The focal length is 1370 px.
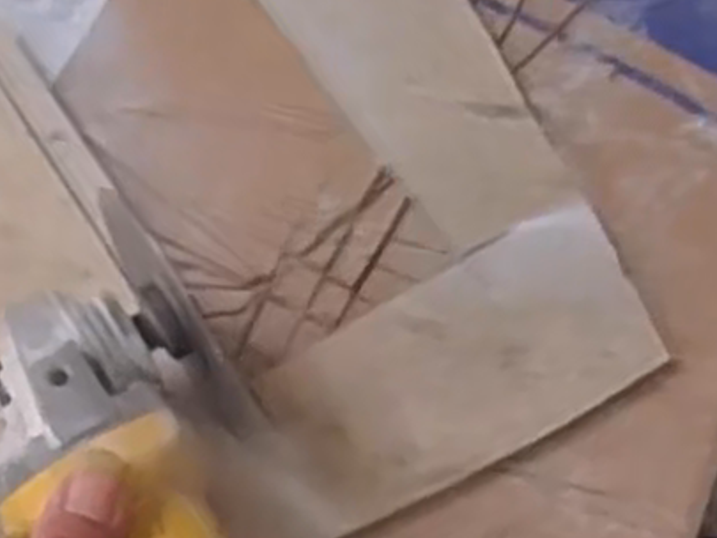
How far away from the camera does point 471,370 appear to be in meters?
0.53

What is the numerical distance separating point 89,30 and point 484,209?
0.19 metres

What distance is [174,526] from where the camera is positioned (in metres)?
0.42

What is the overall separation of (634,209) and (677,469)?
0.11 m

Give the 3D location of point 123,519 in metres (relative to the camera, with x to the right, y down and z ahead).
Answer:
(-0.072, 0.076, 0.414)

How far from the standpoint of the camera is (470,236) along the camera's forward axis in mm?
564

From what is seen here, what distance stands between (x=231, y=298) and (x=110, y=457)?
140 millimetres

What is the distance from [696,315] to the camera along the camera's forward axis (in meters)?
0.55

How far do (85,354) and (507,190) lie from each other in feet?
0.66

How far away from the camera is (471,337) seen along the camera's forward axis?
1.772 feet

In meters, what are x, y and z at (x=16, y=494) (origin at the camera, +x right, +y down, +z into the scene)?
(-0.106, 0.070, 0.421)

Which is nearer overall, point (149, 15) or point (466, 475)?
point (466, 475)

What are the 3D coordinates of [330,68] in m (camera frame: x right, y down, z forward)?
(-0.012, -0.087, 0.599)

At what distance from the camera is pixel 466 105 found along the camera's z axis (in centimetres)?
58.6

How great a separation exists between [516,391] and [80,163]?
0.20 m

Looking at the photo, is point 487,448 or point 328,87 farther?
point 328,87

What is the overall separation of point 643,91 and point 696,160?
40 mm

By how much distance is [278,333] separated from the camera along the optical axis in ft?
1.80

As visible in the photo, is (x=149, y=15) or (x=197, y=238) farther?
(x=149, y=15)

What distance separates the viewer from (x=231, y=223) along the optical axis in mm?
561

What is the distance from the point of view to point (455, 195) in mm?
571
